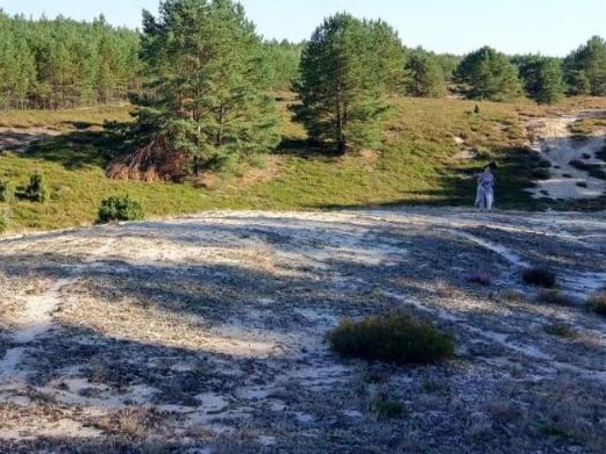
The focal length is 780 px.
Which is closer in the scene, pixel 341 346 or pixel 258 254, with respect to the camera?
pixel 341 346

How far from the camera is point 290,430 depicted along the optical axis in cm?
868

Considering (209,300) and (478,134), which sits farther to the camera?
(478,134)

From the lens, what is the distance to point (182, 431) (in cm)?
842

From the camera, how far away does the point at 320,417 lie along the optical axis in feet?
30.1

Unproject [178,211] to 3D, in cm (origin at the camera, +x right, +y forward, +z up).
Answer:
(-780, 4816, 99)

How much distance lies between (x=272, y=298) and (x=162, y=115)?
40803mm

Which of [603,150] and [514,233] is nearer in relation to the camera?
[514,233]

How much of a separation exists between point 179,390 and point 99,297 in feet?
14.5

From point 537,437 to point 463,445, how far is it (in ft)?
3.43

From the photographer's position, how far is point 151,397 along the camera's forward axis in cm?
939

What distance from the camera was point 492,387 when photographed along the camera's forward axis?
10906 millimetres

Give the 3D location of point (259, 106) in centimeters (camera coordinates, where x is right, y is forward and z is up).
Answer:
(-330, 5802, 917)

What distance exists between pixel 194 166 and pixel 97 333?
44.2 meters

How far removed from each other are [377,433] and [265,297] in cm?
643

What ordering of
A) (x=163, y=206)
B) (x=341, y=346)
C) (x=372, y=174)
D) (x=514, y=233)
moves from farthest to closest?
(x=372, y=174), (x=163, y=206), (x=514, y=233), (x=341, y=346)

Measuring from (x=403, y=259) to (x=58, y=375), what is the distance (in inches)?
456

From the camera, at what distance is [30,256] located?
1664 cm

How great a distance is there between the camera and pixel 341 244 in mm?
21110

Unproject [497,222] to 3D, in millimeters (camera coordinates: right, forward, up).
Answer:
(7122, 29127, 224)

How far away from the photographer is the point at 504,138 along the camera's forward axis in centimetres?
7678

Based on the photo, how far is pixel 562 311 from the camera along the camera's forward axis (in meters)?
16.7

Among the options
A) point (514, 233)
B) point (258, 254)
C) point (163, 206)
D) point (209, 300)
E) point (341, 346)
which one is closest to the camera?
point (341, 346)
